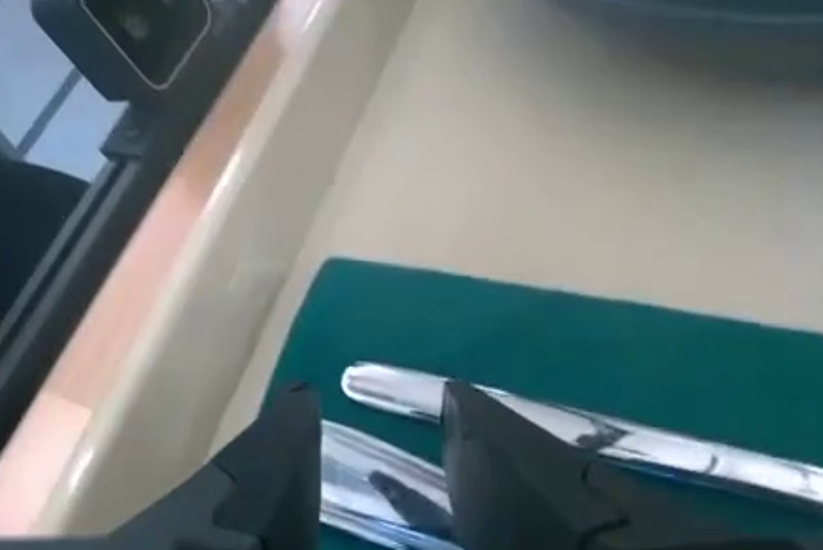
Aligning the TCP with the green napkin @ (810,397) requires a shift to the right.
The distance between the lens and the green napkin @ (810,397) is 0.108 m.
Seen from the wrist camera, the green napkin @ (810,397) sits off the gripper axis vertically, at 0.004 m up.
